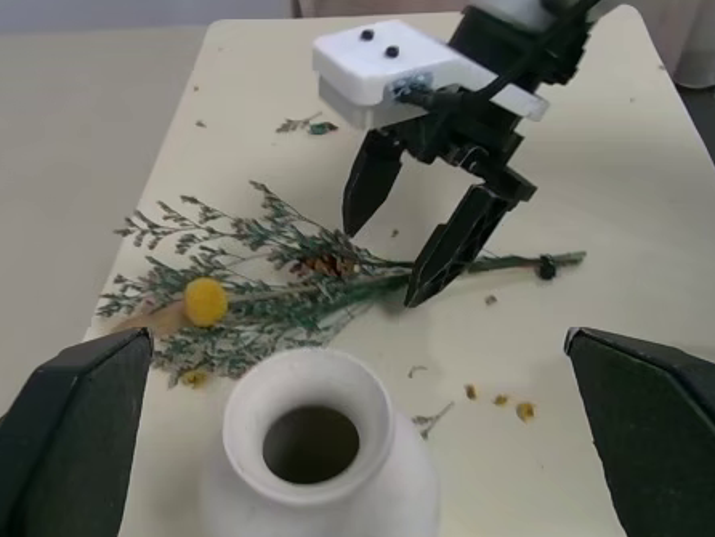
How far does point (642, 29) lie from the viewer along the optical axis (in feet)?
1.815

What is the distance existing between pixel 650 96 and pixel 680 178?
0.310ft

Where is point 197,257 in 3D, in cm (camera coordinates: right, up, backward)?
(-9.9, 0.7, -38.4)

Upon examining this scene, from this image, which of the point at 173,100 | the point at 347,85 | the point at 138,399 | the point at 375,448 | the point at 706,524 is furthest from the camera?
the point at 173,100

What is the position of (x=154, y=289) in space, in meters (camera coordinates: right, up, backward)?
(-0.119, -0.012, -0.363)

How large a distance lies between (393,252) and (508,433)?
0.130 meters

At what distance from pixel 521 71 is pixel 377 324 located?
14.5 centimetres

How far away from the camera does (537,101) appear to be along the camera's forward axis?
283 millimetres

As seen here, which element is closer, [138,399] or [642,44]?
[138,399]

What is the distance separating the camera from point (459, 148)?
294mm

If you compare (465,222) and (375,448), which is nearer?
(375,448)

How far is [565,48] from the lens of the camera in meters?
0.284

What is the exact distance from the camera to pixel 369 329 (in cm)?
34.5

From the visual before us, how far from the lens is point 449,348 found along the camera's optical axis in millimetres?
335

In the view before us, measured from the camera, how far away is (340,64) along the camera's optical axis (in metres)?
0.253

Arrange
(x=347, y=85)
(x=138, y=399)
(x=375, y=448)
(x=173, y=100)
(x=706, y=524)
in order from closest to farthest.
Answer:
(x=706, y=524) → (x=138, y=399) → (x=375, y=448) → (x=347, y=85) → (x=173, y=100)

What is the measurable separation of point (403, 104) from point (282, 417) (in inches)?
5.76

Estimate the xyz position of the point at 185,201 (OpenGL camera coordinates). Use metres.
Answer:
(-0.117, 0.046, -0.423)

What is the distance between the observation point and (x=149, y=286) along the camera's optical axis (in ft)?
1.202

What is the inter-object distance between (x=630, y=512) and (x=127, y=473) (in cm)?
7.1

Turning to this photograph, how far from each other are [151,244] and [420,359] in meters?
0.186

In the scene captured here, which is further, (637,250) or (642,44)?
(642,44)

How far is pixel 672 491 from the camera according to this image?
79mm
